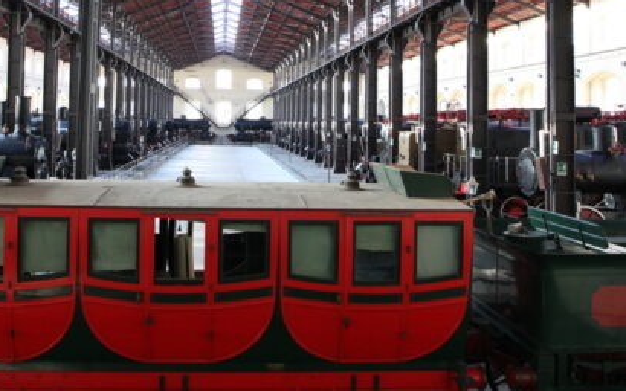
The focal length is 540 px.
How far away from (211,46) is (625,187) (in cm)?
5789

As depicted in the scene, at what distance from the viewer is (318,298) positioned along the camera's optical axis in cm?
450

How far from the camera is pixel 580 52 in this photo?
31.4m

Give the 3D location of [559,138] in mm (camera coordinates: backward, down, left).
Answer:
(-12999, -1380, -5644)

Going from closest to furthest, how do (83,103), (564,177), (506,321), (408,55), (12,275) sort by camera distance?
(12,275) → (506,321) → (564,177) → (83,103) → (408,55)

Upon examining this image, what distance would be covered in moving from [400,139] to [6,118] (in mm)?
14304

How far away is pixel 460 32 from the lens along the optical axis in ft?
130

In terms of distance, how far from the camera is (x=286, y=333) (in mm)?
4559

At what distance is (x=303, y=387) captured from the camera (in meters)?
4.64

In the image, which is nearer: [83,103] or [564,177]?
[564,177]

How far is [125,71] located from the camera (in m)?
34.2

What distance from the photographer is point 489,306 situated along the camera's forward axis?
19.8 ft

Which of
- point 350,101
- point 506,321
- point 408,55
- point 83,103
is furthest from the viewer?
point 408,55

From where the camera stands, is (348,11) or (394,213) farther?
(348,11)

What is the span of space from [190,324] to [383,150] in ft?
67.4

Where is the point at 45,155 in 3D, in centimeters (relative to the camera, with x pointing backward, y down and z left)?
(-1913, -153, 1010)

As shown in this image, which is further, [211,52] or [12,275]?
[211,52]

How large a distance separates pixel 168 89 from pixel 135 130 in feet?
85.0

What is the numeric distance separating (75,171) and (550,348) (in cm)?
1617

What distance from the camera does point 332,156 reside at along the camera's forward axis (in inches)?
1251

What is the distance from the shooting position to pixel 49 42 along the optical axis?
69.0 ft

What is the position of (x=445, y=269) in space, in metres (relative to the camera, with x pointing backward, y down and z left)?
(-4.67, 0.60, -1.08)

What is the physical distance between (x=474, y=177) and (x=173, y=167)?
1702cm
